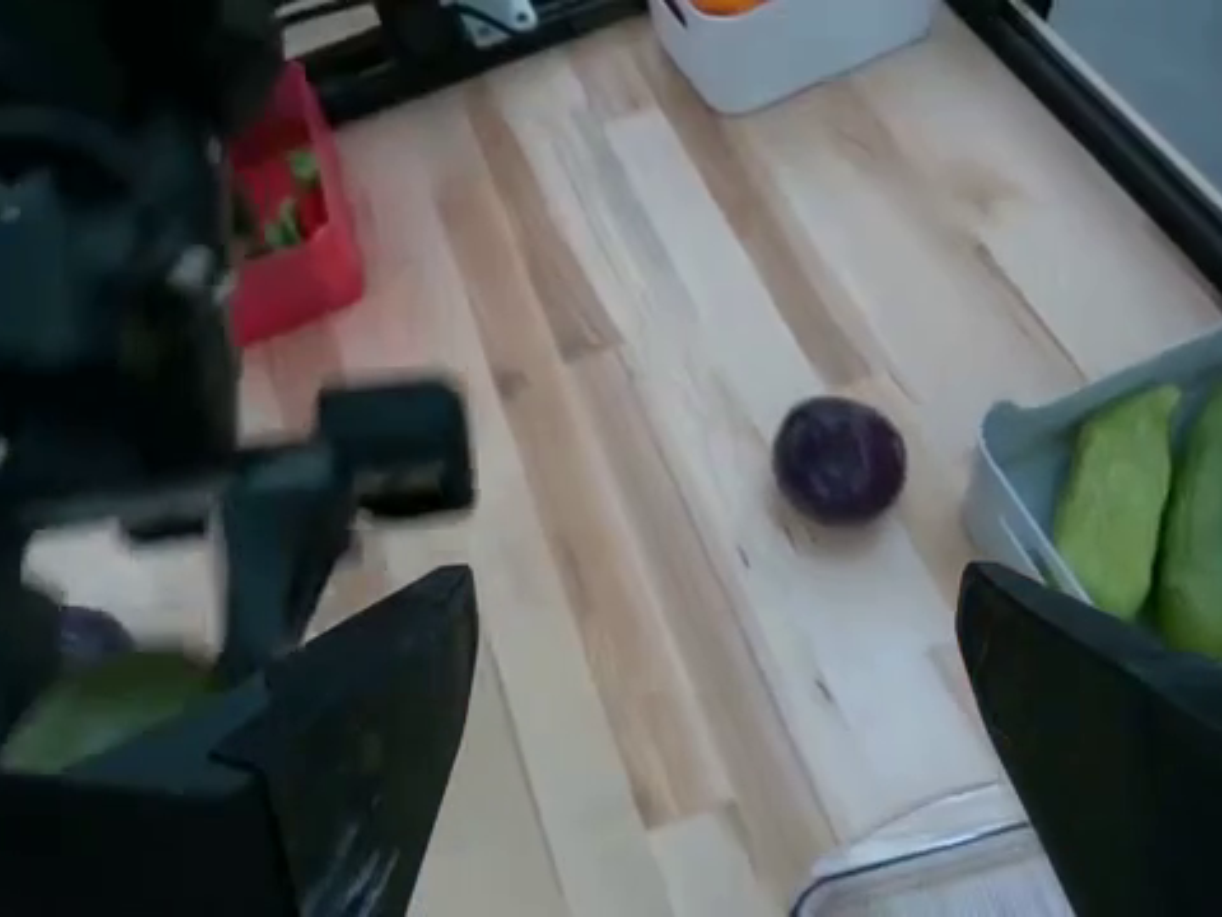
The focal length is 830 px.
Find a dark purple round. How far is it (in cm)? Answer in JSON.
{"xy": [838, 444], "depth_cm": 39.2}
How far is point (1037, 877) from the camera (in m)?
0.345
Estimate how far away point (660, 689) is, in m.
0.405
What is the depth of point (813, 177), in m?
0.547
